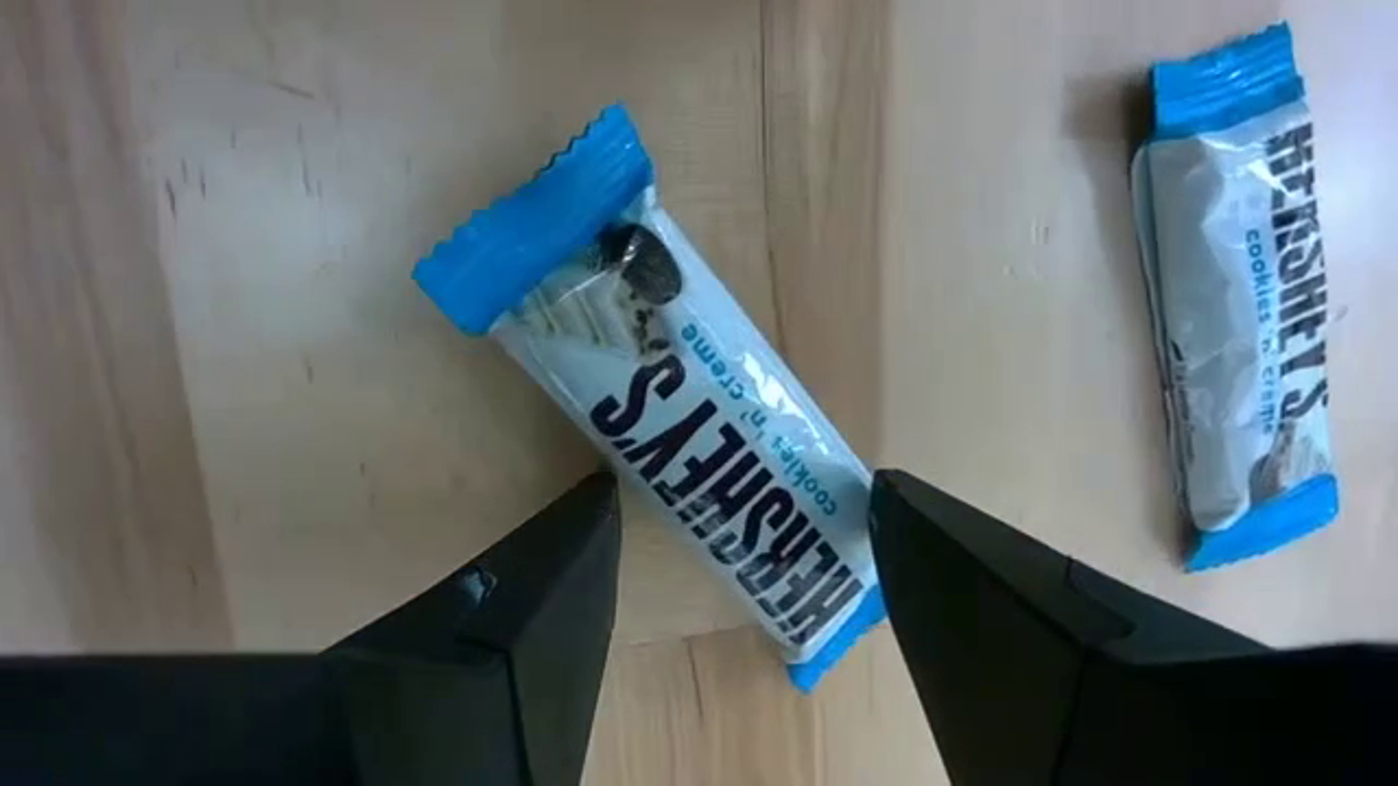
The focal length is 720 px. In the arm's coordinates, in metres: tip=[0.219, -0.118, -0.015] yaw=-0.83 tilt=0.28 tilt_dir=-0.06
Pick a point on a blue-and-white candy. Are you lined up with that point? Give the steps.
Blue-and-white candy: pixel (678, 470)
Where the gripper would land: (764, 510)
Error right in the image ≈ -0.015 m
Error up in the image ≈ 0.010 m
Image right, in the arm's axes = (cos(yaw), sin(yaw)) = (cos(-0.83), sin(-0.83)) = (0.675, -0.738)
Image up, in the arm's axes = (-sin(yaw), cos(yaw)) = (0.738, 0.675)
Move = error right × image right + error up × image up = -0.015 × (0.675, -0.738) + 0.010 × (0.738, 0.675) = (-0.003, 0.018) m
Target = tip + move = (0.219, -0.118) + (-0.003, 0.018) = (0.216, -0.100) m
Length of the move = √((-0.003)² + 0.018²) = 0.018 m
Lined up (within 0.02 m)? 0.018 < 0.02, so yes
